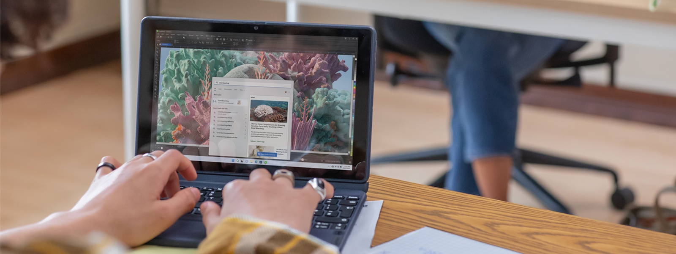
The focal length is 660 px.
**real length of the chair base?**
I'd say 0.644 m.

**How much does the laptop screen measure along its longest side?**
That's around 0.216 m.

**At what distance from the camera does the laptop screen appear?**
The depth is 0.714 m.

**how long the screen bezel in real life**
Estimated 0.257 m.

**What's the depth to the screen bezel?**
Roughly 0.719 m from the viewpoint.

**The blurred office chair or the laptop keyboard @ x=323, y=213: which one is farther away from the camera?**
The blurred office chair is more distant.

